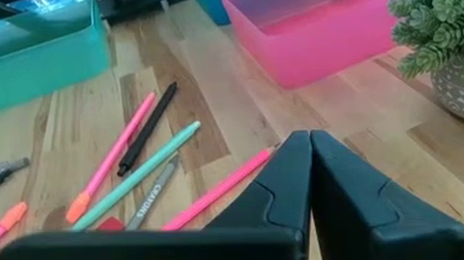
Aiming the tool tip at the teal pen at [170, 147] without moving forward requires 4.2 in left and 5.3 in down.
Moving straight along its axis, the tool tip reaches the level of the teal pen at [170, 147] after 8.9 in.
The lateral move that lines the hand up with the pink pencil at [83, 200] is 6.7 in left.
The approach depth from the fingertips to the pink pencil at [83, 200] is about 7.0 in.
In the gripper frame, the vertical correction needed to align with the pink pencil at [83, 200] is 6.2 in down.
